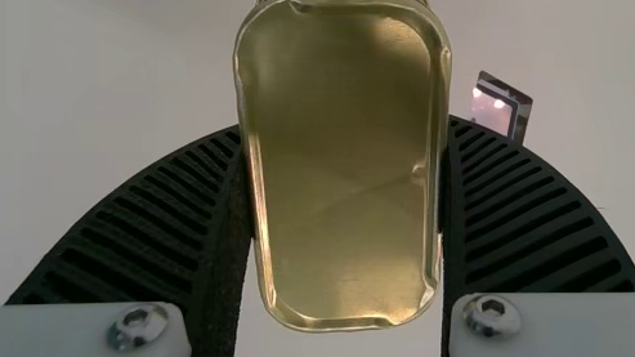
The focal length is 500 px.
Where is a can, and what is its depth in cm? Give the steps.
Position in the image: (341, 57)
Opposite edges: (244, 148), (443, 148)
Size in pixels = 443 − 244 = 199 px
Physical size ≈ 4.5 cm
Distance = focal length × physical size / size in pixels = 500 × 4.5 / 199 = 11.3 cm
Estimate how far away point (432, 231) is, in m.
0.123
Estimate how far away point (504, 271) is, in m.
0.083
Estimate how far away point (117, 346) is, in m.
0.063
